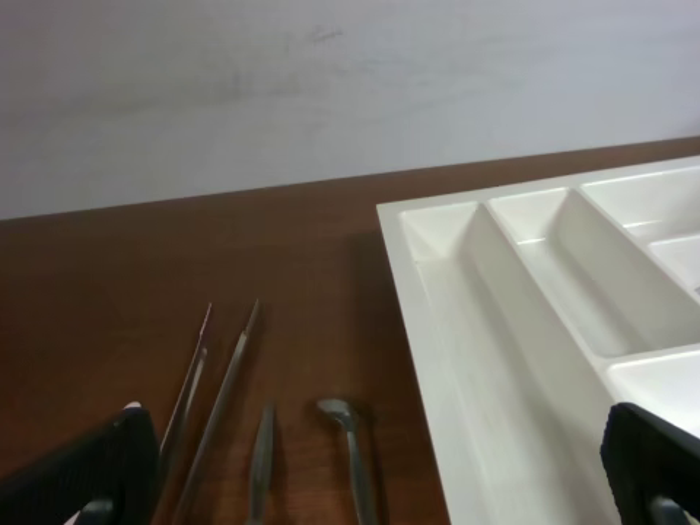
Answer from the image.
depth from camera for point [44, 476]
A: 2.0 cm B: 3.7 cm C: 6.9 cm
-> C
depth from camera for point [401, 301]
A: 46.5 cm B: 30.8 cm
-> B
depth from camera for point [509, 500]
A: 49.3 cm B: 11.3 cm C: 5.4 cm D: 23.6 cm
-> D
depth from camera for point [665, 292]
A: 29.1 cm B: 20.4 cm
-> A
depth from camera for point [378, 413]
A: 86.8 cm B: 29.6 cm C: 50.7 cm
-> B
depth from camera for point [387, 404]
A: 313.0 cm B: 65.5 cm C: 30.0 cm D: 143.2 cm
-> C
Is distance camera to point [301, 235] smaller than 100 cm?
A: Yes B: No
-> A
